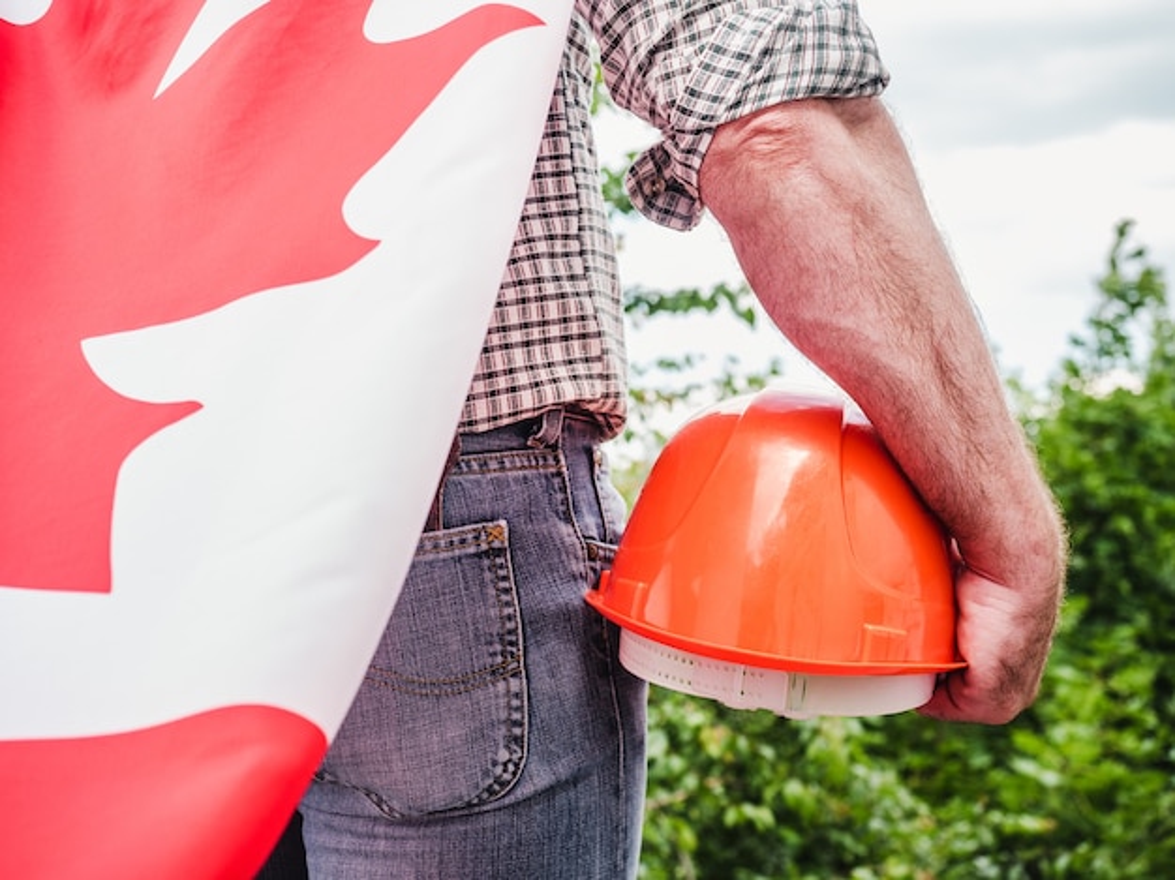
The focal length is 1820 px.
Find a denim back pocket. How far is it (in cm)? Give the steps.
Position in the image: (443, 683)
Endpoints: (406, 815), (488, 522)
Size in the image = √((488 - 406)² + (815 - 522)²) = 304 px
Real size ≈ 17.1 cm
Distance = focal length × real size / size in the image = 1820 × 17.1 / 304 = 102.4 cm
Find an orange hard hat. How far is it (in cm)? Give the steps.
Position in the image: (783, 565)
Endpoints: (640, 498), (956, 652)
Size in the image = √((956 - 640)² + (652 - 498)²) = 352 px
Real size ≈ 19.8 cm
Distance = focal length × real size / size in the image = 1820 × 19.8 / 352 = 102.4 cm
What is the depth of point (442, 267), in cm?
85.8
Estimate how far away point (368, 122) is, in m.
0.896
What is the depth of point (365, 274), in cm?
85.3
